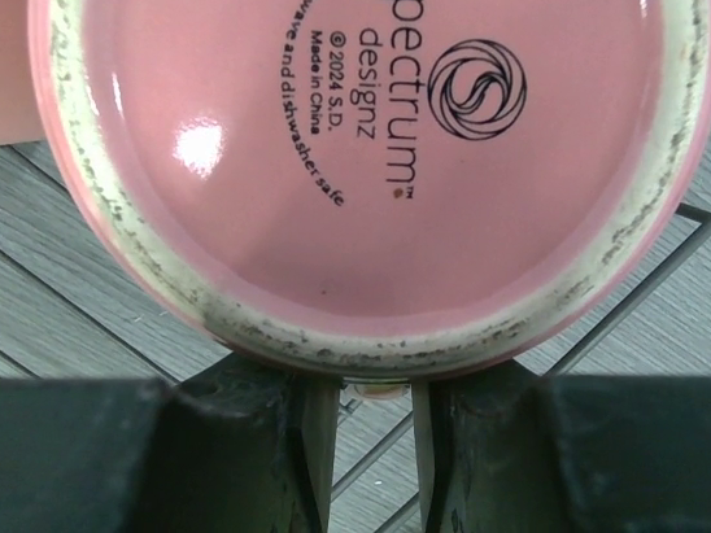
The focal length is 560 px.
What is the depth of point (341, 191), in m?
0.07
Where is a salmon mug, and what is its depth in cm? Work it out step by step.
Location: (376, 104)
Endpoints: (52, 146), (703, 146)
Span in the image = 703 - 52 = 651 px
True span ≈ 8.3 cm
Distance from the camera = focal length × true span / span in the image = 560 × 8.3 / 651 = 7.1 cm
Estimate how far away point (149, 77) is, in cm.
6.9
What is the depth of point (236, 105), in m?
0.07
